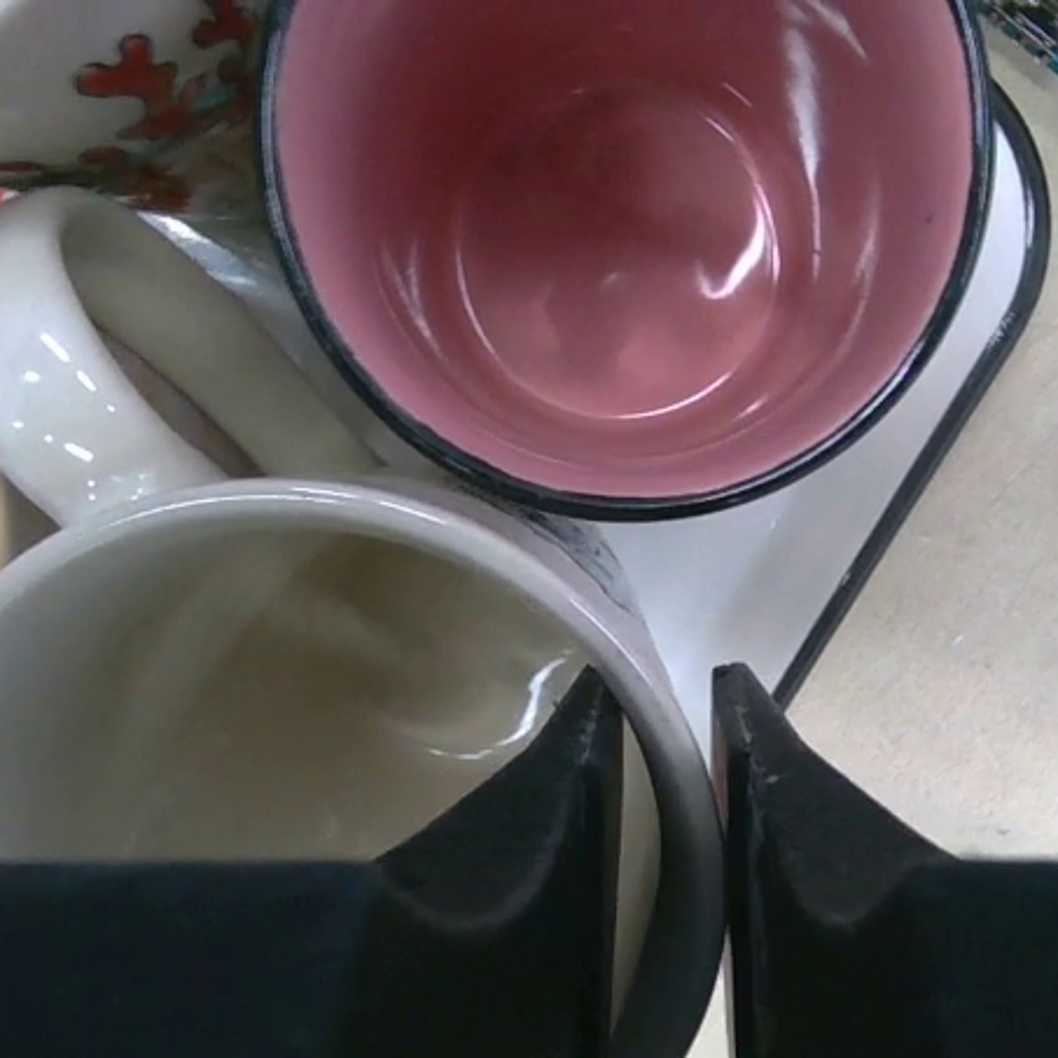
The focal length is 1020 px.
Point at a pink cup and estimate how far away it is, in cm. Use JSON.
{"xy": [629, 204], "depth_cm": 21.8}
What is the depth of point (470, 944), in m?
0.044
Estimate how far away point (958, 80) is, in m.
0.119
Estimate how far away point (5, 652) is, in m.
0.113
